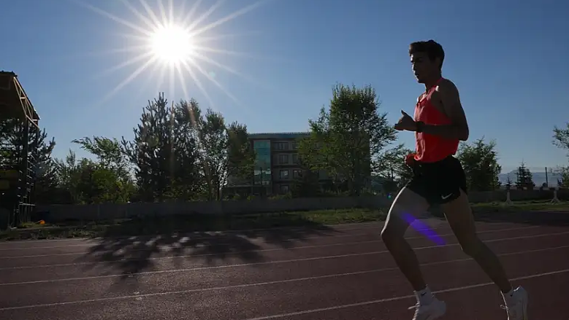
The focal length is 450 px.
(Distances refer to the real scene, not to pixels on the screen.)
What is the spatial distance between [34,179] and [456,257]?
2130 cm

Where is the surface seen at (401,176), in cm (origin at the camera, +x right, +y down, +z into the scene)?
(1295, 187, 5208)

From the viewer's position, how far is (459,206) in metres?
3.40

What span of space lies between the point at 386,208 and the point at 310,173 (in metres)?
14.8

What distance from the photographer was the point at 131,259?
340 inches

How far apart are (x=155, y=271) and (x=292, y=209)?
97.9ft

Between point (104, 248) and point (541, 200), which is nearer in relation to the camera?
point (104, 248)

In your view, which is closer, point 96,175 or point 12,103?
point 12,103

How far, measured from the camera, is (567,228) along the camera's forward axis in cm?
1393

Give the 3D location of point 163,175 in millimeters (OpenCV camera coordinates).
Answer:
(-9306, 1182, 34194)

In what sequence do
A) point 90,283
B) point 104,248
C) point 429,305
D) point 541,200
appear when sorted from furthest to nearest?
point 541,200 → point 104,248 → point 90,283 → point 429,305

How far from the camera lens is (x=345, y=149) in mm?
47167

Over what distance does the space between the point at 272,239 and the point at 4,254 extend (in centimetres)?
664

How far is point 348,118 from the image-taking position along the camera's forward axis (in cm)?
4772

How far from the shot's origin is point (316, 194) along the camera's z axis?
4559 cm

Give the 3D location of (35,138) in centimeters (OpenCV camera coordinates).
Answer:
(-1229, -105, 2159)

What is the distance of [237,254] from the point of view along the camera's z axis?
921 cm

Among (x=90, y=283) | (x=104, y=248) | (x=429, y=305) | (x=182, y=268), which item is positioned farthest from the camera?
(x=104, y=248)

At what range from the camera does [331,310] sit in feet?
15.0

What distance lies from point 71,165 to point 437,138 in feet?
189

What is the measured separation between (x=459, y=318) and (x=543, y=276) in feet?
9.56

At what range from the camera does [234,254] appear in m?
9.22
